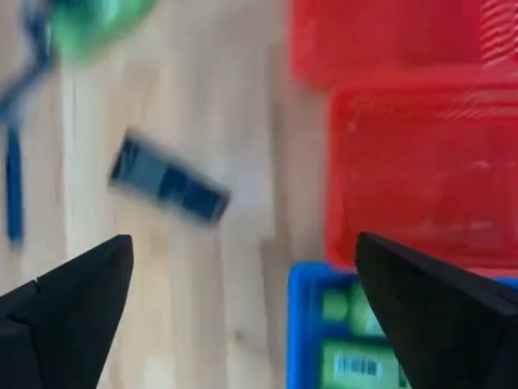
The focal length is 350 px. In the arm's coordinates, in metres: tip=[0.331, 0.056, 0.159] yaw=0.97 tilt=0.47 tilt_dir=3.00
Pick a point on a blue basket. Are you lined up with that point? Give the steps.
Blue basket: pixel (318, 331)
Where the gripper would land: (279, 229)
Offset right in the image: about 0.028 m
Offset up in the image: about -0.074 m
Image right, in the arm's axes = (cos(yaw), sin(yaw)) = (cos(0.97), sin(0.97)) = (0.565, 0.825)
Image up, in the arm's axes = (-sin(yaw), cos(yaw)) = (-0.825, 0.565)
Move = offset right * image right + offset up * image up = 0.028 * (0.565, 0.825) + (-0.074) * (-0.825, 0.565) = (0.077, -0.019) m
Goal = tip + move = (0.331, 0.056) + (0.077, -0.019) = (0.408, 0.037) m
Length of the move = sqrt(0.077^2 + (-0.019)^2) = 0.079 m
Lined up (within 0.02 m)? 0.079 >= 0.02, so no
